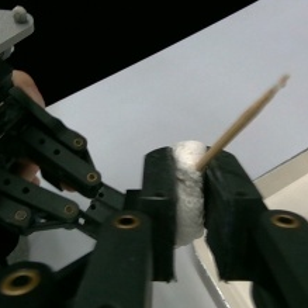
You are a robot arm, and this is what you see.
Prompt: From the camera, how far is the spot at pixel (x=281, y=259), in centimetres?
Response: approximately 5.7cm

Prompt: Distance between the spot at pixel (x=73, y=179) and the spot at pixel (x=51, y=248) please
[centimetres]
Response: approximately 13.7cm

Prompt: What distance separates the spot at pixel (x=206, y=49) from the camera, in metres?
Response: approximately 0.449m

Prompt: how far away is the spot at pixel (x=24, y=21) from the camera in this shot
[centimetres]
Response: approximately 13.1cm

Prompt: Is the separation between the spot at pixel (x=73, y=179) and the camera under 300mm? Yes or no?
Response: yes

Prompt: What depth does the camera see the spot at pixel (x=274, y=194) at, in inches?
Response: approximately 9.0in

